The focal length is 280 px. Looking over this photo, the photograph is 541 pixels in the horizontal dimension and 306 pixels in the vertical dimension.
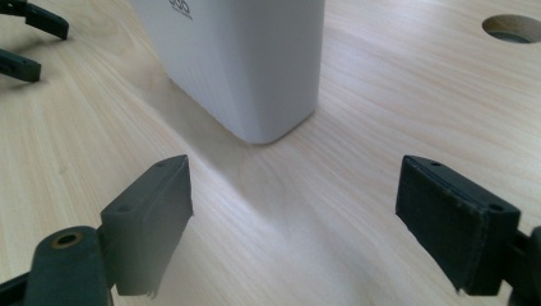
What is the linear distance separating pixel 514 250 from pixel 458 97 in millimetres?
175

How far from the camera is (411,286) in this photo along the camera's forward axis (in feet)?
0.435

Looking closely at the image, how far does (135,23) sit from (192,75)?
0.214 metres

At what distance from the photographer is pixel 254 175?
0.180m

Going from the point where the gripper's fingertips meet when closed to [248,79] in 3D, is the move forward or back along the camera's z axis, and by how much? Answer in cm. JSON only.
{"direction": "forward", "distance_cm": 3.1}

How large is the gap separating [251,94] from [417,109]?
0.126 meters

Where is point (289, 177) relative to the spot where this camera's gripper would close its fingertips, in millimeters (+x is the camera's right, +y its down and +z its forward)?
(3, 9, 64)

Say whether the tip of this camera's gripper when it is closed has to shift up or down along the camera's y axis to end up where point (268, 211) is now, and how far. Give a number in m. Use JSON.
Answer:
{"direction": "down", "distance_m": 0.028}

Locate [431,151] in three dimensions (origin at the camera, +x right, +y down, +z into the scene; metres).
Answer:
(0.104, -0.001, 0.177)

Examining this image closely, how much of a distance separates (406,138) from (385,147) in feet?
0.053

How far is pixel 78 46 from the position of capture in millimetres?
319

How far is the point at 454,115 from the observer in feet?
0.633

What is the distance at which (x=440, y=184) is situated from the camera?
7.6 cm

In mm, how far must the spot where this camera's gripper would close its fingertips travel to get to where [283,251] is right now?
59

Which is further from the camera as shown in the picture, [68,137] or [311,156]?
[68,137]

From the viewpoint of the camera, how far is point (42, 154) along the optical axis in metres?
0.213

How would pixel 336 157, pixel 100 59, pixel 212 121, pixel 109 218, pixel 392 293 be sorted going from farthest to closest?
pixel 100 59, pixel 212 121, pixel 336 157, pixel 392 293, pixel 109 218

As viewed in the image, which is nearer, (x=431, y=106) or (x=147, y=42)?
(x=431, y=106)

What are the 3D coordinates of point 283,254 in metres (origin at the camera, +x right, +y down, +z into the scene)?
(0.007, 0.054, 0.147)

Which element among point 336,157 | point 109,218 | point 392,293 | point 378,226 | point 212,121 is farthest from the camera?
point 212,121

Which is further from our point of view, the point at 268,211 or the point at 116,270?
the point at 268,211

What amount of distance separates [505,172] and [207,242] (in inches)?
7.05

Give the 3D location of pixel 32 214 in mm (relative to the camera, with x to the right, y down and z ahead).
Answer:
(-154, 41, 179)

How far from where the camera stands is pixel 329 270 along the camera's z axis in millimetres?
140

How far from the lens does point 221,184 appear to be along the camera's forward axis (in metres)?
0.178

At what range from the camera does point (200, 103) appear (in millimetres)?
215

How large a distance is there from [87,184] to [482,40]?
1.108 feet
